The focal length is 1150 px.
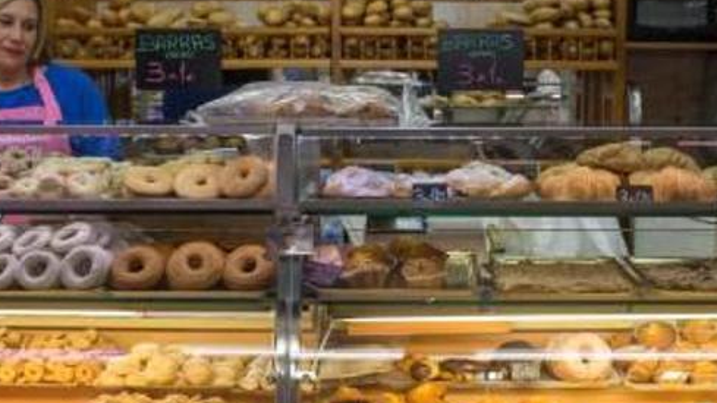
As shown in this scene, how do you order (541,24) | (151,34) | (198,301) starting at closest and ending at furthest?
(198,301)
(151,34)
(541,24)

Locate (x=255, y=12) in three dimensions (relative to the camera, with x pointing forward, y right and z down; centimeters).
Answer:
(543, -48, -89)

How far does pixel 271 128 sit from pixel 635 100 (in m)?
3.42

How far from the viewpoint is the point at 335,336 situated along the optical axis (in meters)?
2.71

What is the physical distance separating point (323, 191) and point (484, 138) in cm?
38

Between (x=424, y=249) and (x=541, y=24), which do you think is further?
(x=541, y=24)

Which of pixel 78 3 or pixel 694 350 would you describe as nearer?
pixel 694 350

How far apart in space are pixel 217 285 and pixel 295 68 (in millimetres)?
2980

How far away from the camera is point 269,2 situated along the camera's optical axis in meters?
5.43

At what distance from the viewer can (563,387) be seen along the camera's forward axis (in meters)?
2.77

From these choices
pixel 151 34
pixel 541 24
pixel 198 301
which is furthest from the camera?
pixel 541 24

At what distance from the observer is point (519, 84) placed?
12.3 feet

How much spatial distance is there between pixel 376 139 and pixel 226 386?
71 cm

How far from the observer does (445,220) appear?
2946 millimetres

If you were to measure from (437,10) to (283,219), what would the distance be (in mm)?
3349

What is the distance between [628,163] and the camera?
263 centimetres

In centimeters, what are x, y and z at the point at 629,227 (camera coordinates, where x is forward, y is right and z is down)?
(308, 74, 7)

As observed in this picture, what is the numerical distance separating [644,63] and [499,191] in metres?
3.80

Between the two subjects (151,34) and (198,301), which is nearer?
(198,301)

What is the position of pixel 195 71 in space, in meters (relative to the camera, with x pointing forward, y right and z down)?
(3.91, -0.55, -0.44)

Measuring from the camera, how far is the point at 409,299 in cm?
245

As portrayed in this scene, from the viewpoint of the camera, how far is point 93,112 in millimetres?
3895

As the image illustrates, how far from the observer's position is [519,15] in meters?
5.23
